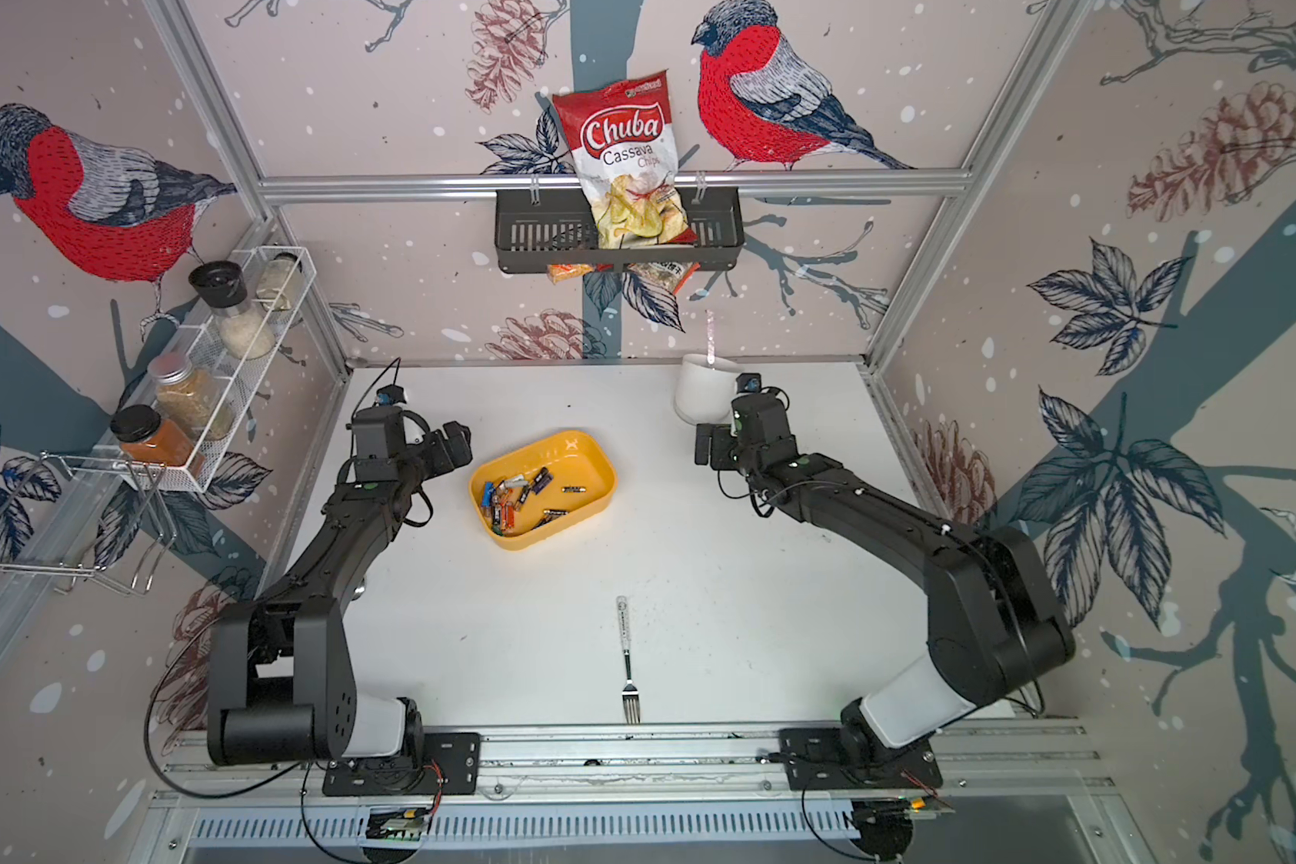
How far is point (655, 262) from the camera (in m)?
0.914
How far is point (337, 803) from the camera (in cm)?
72.5
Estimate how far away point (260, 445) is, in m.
0.991
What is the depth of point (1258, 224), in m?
0.556
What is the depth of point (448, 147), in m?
0.920
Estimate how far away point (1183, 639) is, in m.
0.641
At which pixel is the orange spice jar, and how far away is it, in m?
(142, 435), 0.598 m
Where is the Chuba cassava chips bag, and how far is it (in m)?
(621, 136), 0.833 m
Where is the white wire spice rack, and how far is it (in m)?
(191, 395), 0.656 m
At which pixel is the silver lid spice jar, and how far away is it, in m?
(186, 394), 0.651 m
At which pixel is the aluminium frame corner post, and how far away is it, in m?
(255, 171), 0.921 m
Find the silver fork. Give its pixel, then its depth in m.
(631, 698), 0.801 m
